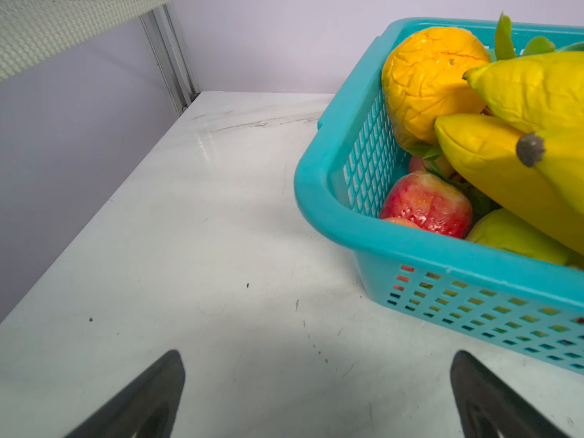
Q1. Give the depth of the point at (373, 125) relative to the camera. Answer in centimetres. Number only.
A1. 17.5

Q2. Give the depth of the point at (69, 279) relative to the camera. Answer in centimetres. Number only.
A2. 22.8

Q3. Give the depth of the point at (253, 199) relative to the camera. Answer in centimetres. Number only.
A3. 26.0

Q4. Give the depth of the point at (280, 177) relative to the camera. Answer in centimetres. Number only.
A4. 27.7

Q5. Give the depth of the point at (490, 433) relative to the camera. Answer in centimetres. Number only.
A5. 7.4

